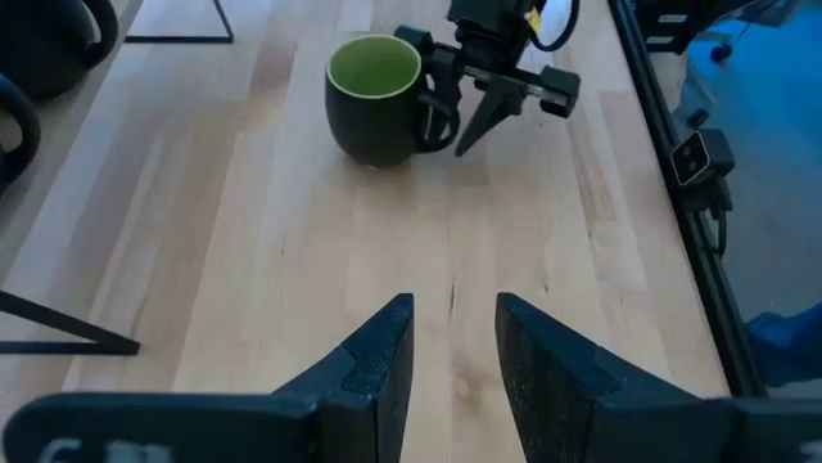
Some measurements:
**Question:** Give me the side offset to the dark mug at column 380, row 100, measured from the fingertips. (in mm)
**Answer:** 40 millimeters to the left

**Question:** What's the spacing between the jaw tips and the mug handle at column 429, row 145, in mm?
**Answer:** 318 millimeters

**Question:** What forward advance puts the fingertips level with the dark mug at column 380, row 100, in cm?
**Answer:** 27.7 centimeters

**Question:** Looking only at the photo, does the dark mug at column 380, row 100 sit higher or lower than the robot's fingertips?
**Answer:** higher

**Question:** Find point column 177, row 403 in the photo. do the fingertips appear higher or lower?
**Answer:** higher

